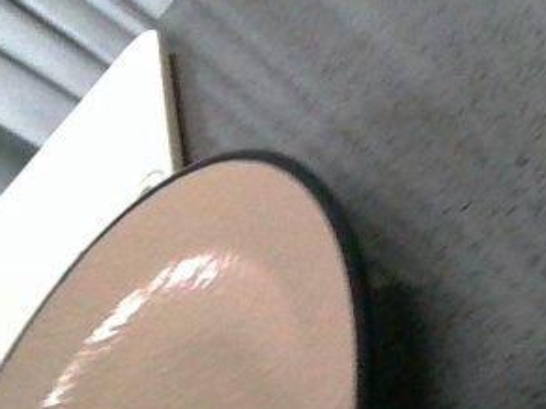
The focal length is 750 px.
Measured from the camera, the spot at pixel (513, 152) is 8.6in away.
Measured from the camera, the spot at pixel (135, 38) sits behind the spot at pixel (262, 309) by 14.8in.
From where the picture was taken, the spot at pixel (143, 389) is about 10.6in away.
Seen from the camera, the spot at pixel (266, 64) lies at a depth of 15.6in.
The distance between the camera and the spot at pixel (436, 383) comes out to 7.6in.
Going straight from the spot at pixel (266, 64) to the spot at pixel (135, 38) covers 9.2in.
